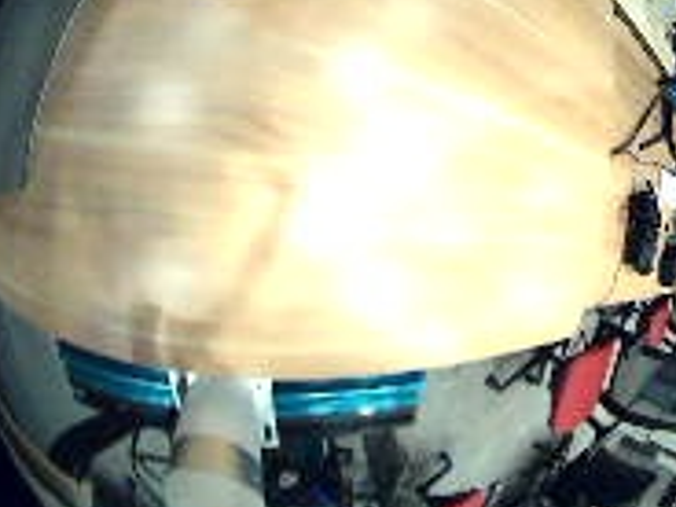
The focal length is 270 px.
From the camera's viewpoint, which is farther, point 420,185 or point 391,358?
point 391,358

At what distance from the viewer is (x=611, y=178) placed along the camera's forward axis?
359 mm

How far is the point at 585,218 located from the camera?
31.4 centimetres

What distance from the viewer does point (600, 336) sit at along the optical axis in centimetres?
86.9

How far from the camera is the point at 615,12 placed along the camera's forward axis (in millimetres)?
276

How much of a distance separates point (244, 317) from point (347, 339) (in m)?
0.103

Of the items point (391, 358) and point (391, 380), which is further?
point (391, 380)

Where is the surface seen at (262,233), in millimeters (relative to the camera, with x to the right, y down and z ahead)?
(-67, -16, 256)

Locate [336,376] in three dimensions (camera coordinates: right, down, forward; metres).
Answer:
(-0.008, 0.133, 0.303)

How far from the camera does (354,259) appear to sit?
27.4 centimetres

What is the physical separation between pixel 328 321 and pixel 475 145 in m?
0.245

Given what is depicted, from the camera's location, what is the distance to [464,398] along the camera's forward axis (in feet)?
4.494

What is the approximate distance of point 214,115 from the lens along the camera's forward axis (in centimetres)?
22.6

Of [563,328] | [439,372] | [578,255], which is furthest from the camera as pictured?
[439,372]

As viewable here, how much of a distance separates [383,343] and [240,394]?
0.181 meters

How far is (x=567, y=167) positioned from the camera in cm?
28.6

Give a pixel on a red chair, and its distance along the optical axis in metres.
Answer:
[589, 391], 0.852 metres

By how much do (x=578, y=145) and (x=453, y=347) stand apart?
1.163 ft
